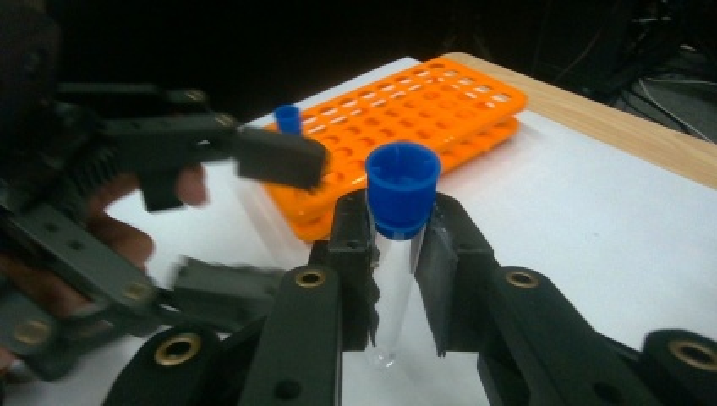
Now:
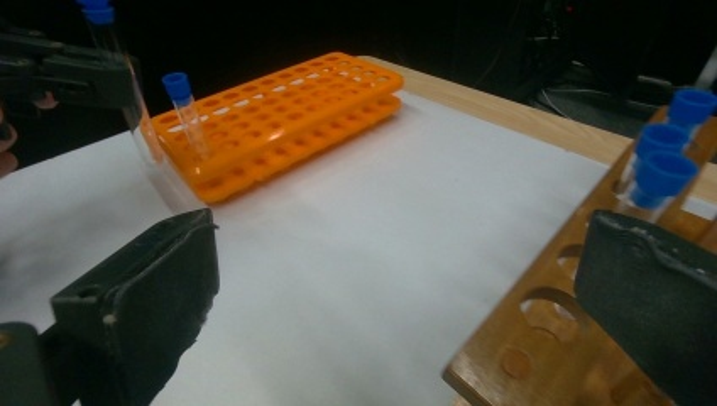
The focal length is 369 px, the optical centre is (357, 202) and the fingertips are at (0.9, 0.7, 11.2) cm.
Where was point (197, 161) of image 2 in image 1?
[299, 199]
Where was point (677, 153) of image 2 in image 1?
out of view
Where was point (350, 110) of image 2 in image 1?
[467, 136]
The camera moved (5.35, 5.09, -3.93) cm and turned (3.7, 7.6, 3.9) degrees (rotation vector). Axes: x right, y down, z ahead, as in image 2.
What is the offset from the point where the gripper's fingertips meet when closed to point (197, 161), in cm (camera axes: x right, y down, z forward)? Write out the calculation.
Same point in image 1: (299, 199)
Lens distortion: small
Corrected for the turn = (299, 199) rotated by (-3.7, -7.6, -3.9) degrees = (248, 229)
Parallax in y = 229 - 161 = 68 px
Pixels from centre = 229 - 202 = 27 px
Depth = (focal length * move down - pixels from centre * move ahead) / parallax = (369 * 5.09 - 27 * (-3.93)) / 68 = (1878.21 - (-106.11)) / 68 = 1984.32 / 68 = 29.2 cm
Right of the camera = (x - centre x) * depth / focal length = (197 - 357) * 29.2 / 369 = -12.7 cm
Down from the camera = (y - centre y) * depth / focal length = (161 - 202) * 29.2 / 369 = -3.2 cm
From the fingertips = (right, down, depth) - fingertips = (-12.7, -3.2, 29.2) - (0.9, 0.7, 11.2) = (-13.6, -3.9, 18.0) cm
Is that point where the fingertips would close? no
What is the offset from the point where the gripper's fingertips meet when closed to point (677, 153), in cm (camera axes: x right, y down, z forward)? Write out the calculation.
Same point in image 1: out of view, so can't triangulate
Estimated depth: about 14.6 cm
Right of the camera: about 12.8 cm
Down from the camera: about -2.0 cm
From the fingertips = (right, down, depth) - fingertips = (12.8, -2.0, 14.6) - (0.9, 0.7, 11.2) = (11.9, -2.7, 3.4) cm
Is that point where the fingertips would close? no
